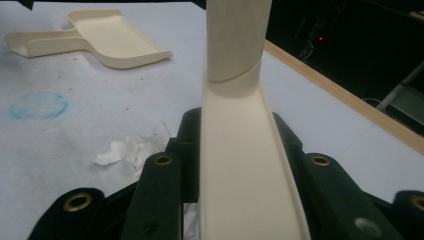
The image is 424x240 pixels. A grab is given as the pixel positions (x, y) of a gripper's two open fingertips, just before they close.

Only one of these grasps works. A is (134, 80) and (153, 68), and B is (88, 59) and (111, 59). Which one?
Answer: B

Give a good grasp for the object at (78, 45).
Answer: [[79, 56], [101, 46]]

